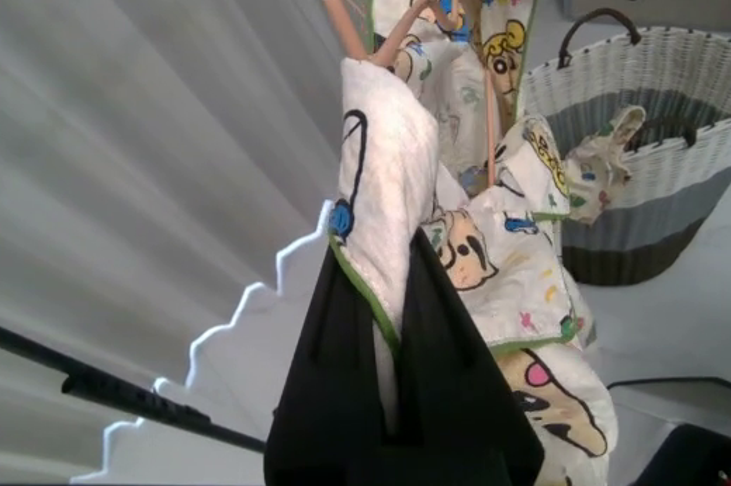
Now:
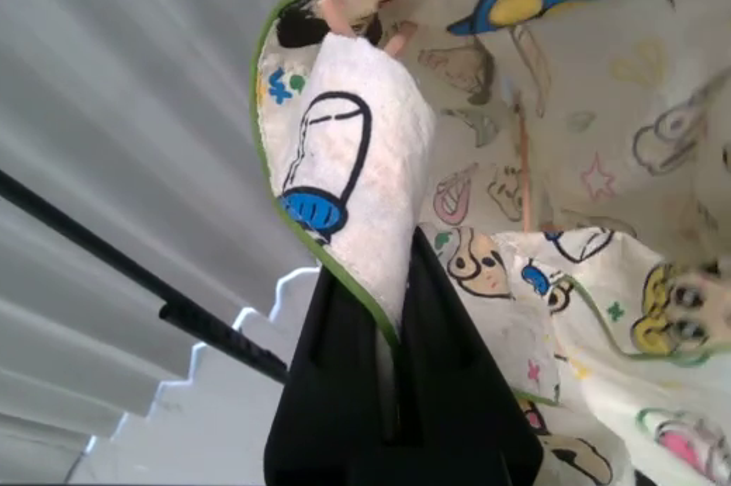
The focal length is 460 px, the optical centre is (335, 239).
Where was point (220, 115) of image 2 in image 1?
[99, 183]
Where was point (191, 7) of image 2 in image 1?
[54, 80]
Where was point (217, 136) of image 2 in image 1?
[99, 204]
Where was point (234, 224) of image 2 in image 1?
[130, 290]
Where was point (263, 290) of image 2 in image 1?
[175, 357]
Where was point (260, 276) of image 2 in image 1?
[170, 342]
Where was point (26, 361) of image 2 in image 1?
out of view
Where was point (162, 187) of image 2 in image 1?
[45, 265]
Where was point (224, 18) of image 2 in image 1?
[90, 88]
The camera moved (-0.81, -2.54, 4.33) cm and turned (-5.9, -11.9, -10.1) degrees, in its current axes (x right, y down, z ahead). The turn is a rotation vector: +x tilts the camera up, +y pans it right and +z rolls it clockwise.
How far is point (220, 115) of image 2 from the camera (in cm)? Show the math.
Match in image 1: (99, 183)
Lens distortion: small
Without the rotation = (99, 183) rotated by (5.9, 11.9, 10.1) degrees = (222, 110)
Disparity in y = 110 − 115 = -5 px, too small to triangulate
Depth by eye ≈ 111.4 cm
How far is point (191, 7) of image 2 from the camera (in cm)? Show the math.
Match in image 1: (54, 80)
Lens distortion: small
Without the rotation = (54, 80) rotated by (5.9, 11.9, 10.1) degrees = (196, 5)
Disparity in x = 196 − 191 = 5 px, too small to triangulate
Depth by eye ≈ 94.7 cm
